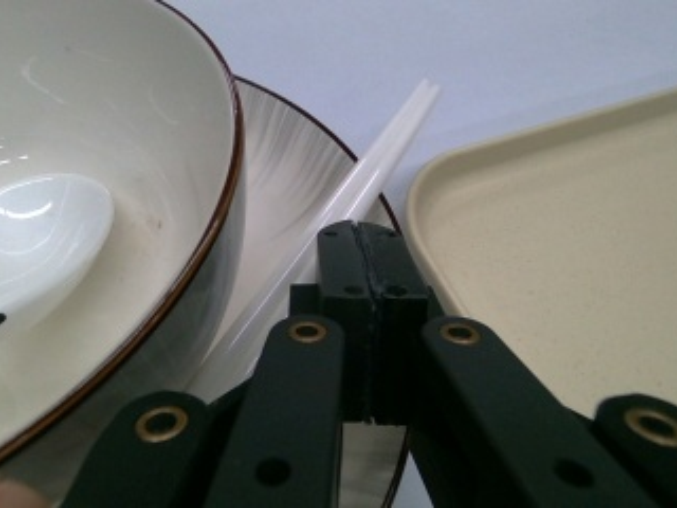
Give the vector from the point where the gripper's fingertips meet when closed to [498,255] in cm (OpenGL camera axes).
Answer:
(4.9, 0.2, -4.0)

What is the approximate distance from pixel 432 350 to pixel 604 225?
0.124 meters

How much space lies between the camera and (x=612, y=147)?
0.187 metres

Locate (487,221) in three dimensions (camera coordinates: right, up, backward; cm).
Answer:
(5.0, 1.1, -15.9)

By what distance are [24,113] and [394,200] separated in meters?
0.126

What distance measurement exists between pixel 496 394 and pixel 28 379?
0.363 feet

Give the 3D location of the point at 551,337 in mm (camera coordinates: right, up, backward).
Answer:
(61, -24, -137)

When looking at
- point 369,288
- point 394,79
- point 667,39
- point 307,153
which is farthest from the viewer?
point 667,39

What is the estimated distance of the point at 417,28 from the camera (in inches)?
9.09

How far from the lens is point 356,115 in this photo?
0.190 m

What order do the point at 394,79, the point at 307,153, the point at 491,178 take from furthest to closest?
the point at 394,79 > the point at 491,178 > the point at 307,153

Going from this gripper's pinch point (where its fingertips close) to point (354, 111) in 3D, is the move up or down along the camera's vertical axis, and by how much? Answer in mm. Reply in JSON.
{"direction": "up", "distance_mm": 61}

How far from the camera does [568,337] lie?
138 mm

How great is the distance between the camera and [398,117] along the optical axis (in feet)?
0.629

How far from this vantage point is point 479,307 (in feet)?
0.459

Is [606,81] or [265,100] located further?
[606,81]

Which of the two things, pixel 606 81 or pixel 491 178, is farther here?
pixel 606 81

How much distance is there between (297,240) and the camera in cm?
13.5

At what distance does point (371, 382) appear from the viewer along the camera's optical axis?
8.1 centimetres

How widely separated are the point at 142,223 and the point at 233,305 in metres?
0.045

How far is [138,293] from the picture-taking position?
13.5cm

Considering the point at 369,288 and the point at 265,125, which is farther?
the point at 265,125

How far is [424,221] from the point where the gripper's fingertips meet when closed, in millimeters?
51

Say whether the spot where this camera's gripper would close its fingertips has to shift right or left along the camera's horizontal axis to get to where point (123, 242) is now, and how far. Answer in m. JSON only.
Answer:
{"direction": "left", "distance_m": 0.071}

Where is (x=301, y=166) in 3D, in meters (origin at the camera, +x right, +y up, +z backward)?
(-0.012, 0.027, -0.142)

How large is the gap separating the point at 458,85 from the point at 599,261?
0.099 meters

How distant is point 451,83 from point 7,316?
0.629ft
